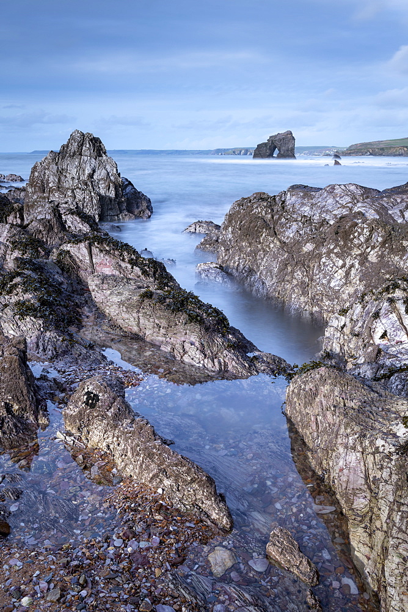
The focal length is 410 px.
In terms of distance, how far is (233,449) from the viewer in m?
7.81

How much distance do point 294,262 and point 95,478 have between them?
14.4 meters

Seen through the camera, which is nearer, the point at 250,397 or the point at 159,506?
the point at 159,506

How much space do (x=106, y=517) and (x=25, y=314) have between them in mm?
7122

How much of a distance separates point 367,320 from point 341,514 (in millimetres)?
6171

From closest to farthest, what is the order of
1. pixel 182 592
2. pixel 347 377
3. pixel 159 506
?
pixel 182 592, pixel 159 506, pixel 347 377

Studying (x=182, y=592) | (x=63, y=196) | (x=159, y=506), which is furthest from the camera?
(x=63, y=196)

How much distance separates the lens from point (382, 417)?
6.67 meters

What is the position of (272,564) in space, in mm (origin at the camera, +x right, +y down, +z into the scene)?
(909, 3415, 5434)

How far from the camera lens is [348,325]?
12.5 meters

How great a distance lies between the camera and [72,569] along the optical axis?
5027 mm

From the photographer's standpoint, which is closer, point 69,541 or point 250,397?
point 69,541

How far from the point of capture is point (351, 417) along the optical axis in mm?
6844

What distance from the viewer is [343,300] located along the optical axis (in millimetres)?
16203

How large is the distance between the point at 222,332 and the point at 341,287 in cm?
681

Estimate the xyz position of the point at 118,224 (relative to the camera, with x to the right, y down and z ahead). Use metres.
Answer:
(-8.26, -7.90, 39.78)

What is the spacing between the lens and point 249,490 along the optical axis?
6828 millimetres

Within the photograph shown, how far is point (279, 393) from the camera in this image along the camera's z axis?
33.1ft

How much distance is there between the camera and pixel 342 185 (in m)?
19.2

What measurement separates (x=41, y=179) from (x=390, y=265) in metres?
37.0

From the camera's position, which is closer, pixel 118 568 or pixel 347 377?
pixel 118 568

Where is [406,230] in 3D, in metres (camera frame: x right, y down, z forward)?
(7.89, -2.94, 16.00)

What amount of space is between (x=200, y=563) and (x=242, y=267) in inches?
687
